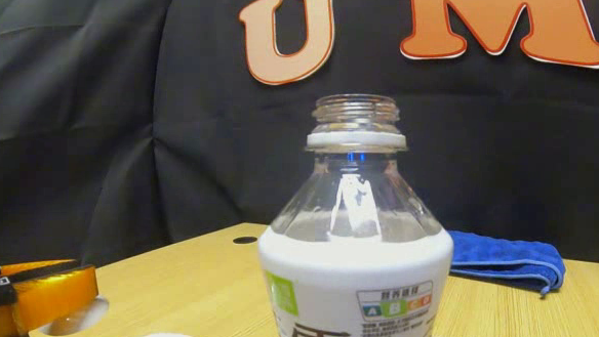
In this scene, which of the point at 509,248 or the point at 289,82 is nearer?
the point at 509,248

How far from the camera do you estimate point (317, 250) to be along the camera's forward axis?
2.82 inches

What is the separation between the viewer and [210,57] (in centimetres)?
84.5

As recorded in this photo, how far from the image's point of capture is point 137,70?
95.1cm

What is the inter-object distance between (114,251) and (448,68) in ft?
3.249

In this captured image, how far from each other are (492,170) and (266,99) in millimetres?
496

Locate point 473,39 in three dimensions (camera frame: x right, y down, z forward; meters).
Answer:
(0.257, -0.258, 0.447)

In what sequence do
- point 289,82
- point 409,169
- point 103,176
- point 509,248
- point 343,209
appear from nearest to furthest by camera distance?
point 343,209
point 509,248
point 409,169
point 289,82
point 103,176

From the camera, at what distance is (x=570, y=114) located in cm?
36.4

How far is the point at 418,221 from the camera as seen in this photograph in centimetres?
7.9

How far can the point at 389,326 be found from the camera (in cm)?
6.8

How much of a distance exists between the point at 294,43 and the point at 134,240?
2.426ft

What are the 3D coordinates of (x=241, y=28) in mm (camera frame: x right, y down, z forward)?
(-158, -418, 774)

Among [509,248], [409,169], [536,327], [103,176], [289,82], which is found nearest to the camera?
[536,327]

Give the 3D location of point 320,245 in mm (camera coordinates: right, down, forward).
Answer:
(5, 20, 73)

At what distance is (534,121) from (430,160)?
7.59 inches

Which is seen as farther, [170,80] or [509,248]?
[170,80]

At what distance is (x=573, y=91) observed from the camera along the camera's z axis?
0.355 m

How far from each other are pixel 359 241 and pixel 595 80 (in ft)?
1.688

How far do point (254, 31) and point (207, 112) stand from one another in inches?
10.67

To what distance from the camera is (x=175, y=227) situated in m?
1.004

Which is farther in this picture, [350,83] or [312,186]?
[350,83]

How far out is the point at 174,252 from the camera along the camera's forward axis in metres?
0.624
